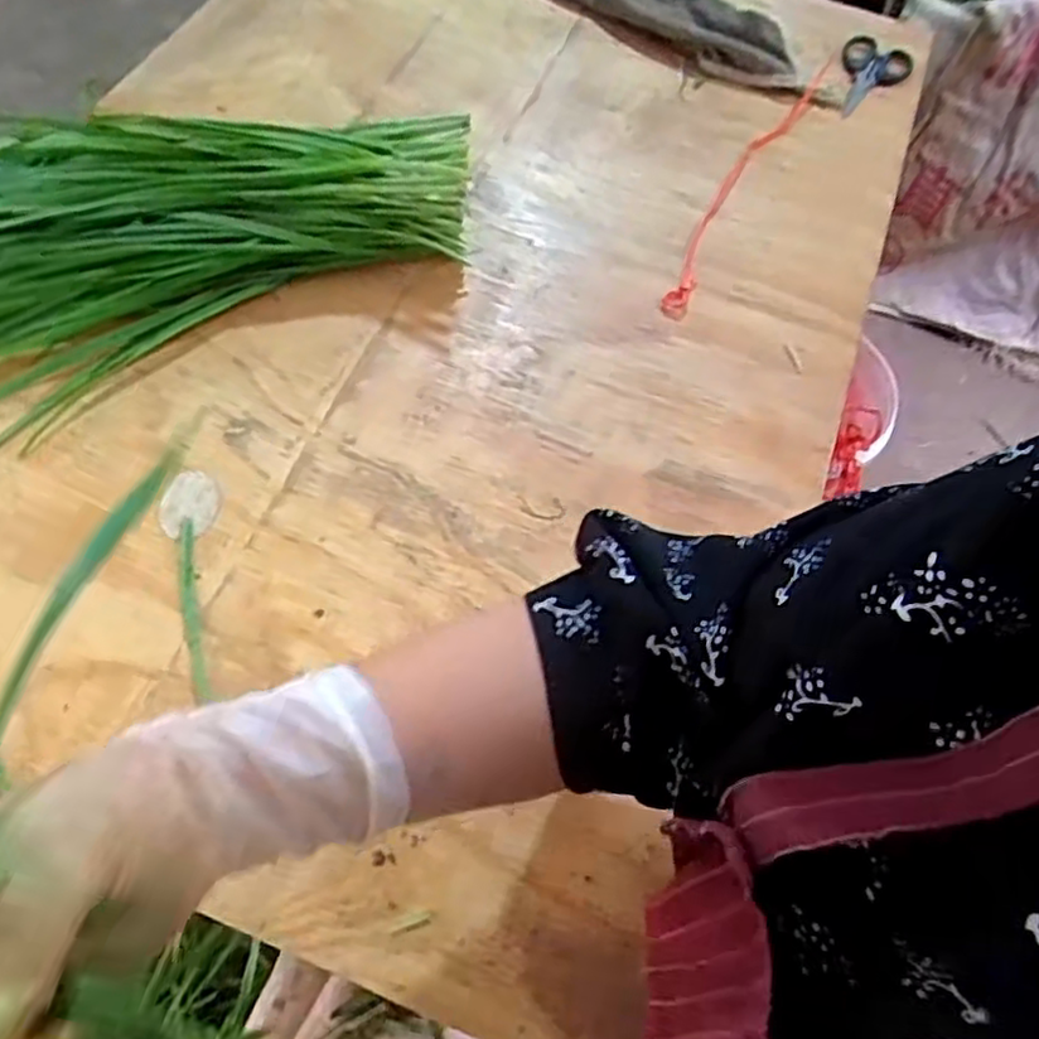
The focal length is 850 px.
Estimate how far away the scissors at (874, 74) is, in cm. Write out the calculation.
Opposite edges: (853, 37), (852, 112)
True size parallel to the image plane ≈ 7.0 cm
Size in the image = √((853 − 852)² + (112 − 37)²) = 75 px
Distance = focal length × true size ÷ size in the image = 850 × 7.0 ÷ 75 = 79.3 cm
